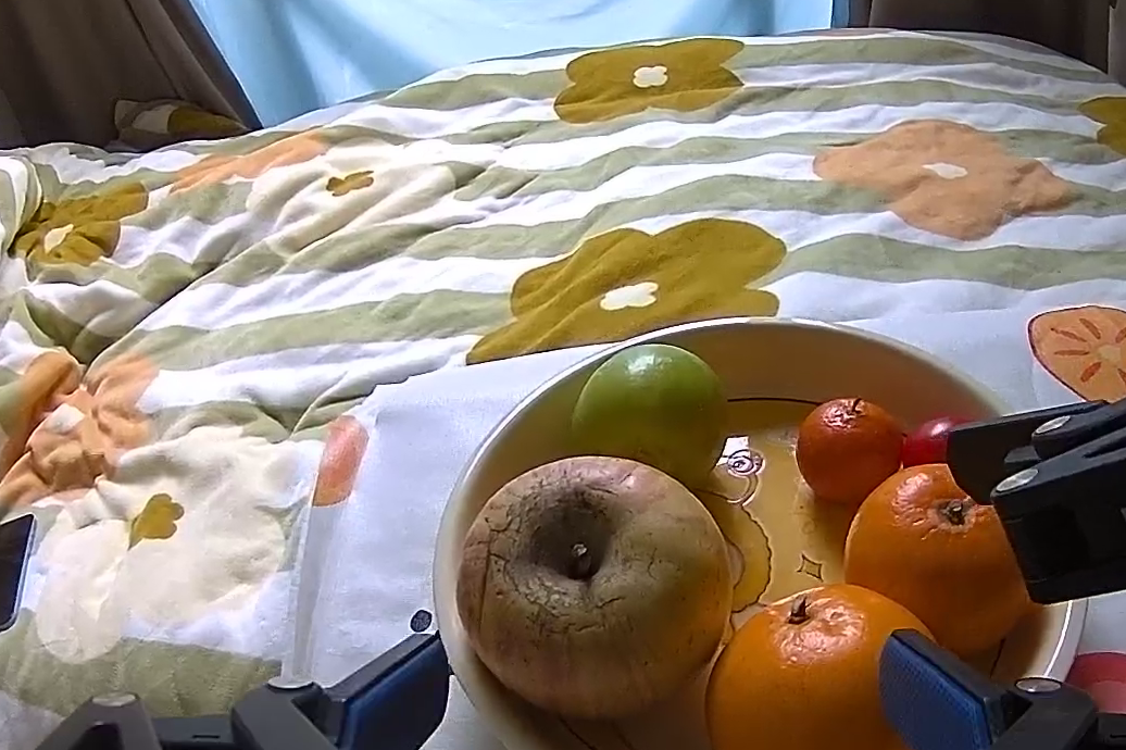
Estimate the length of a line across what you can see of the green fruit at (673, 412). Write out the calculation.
True span: about 4.9 cm
Endpoints: (583, 385), (726, 429)
Span in the image = sqrt((726 - 583)^2 + (429 - 385)^2) = 150 px
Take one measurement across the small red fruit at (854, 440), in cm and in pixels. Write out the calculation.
True span: about 3.6 cm
Endpoints: (806, 482), (887, 412)
Span in the image = sqrt((887 - 806)^2 + (482 - 412)^2) = 107 px
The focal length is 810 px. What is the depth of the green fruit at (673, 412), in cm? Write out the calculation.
Distance from the camera = focal length * true span / span in the image = 810 * 4.9 / 150 = 26.5 cm
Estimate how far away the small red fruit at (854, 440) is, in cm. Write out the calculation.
Distance from the camera = focal length * true span / span in the image = 810 * 3.6 / 107 = 27.3 cm
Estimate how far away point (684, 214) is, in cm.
76.7
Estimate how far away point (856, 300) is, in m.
0.64
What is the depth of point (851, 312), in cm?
62.9
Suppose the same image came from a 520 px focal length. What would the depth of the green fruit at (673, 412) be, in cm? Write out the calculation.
Distance from the camera = focal length * true span / span in the image = 520 * 4.9 / 150 = 17.0 cm
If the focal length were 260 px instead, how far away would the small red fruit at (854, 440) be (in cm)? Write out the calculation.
Distance from the camera = focal length * true span / span in the image = 260 * 3.6 / 107 = 8.7 cm
